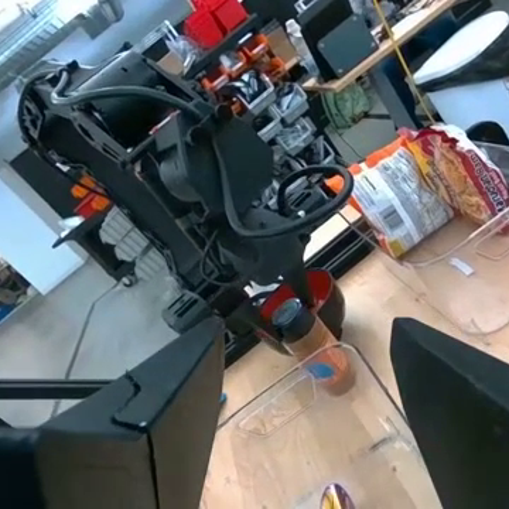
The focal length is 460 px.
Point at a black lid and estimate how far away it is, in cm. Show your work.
Location: (293, 317)
Opposite edges: (278, 307), (305, 334)
Apparent size = sqrt((305 - 278)**2 + (334 - 307)**2) = 38 px
Actual size ~ 3.7 cm
Distance = focal length * actual size / apparent size = 460 * 3.7 / 38 = 44.8 cm
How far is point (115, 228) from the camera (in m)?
2.69
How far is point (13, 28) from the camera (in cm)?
398.0
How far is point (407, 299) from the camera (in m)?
0.52
